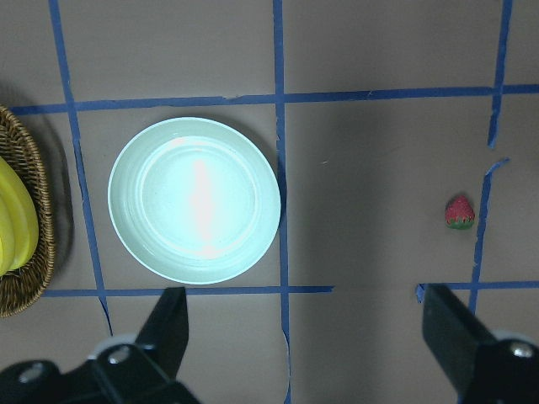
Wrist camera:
range to the mint-green plate at <195, 199> from gripper tips ... 331 mm
